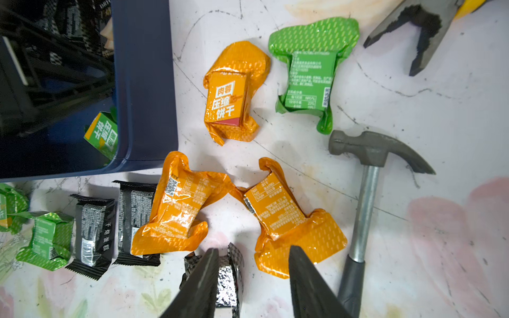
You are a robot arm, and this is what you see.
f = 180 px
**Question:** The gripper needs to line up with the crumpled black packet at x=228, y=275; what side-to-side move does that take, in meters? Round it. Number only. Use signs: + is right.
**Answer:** -0.02

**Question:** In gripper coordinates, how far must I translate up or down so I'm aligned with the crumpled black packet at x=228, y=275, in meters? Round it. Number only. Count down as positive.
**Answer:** 0.06

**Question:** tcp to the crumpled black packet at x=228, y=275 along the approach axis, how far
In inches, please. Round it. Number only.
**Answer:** 1

